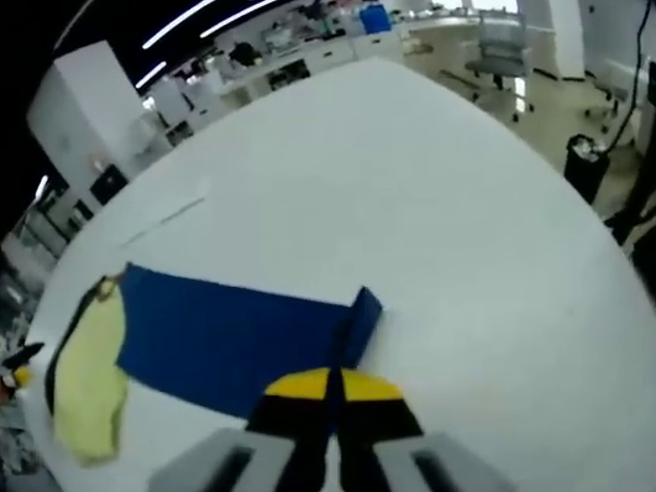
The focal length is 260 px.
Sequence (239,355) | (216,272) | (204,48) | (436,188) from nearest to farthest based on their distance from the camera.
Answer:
1. (239,355)
2. (436,188)
3. (216,272)
4. (204,48)

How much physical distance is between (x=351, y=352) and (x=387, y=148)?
0.245 metres

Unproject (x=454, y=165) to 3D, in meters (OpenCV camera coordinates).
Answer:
(0.131, -0.085, 0.240)

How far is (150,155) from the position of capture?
237.0cm

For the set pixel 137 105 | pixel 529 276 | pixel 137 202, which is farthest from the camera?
pixel 137 105

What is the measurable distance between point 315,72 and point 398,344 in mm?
2225

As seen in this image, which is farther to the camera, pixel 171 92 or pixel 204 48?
pixel 204 48

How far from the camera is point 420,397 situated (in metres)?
0.125

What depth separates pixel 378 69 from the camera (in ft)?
1.946

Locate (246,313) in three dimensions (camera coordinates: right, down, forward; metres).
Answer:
(-0.069, 0.057, 0.209)

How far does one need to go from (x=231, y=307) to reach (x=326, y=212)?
0.130 meters

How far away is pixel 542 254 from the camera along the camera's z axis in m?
0.146

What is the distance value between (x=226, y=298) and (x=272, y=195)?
0.145 meters

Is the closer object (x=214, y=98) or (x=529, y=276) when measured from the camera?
(x=529, y=276)

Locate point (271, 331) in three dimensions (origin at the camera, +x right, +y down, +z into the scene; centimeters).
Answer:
(-4.4, 6.6, 18.9)

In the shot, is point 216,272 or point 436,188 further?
point 216,272

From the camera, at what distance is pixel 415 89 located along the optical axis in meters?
0.411

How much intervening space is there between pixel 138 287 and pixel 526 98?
314.0 centimetres

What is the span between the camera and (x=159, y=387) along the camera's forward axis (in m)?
0.184

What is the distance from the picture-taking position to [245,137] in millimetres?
542

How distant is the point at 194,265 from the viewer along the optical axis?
28.7 centimetres

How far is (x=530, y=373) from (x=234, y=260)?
0.277m

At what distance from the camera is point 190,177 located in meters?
0.515
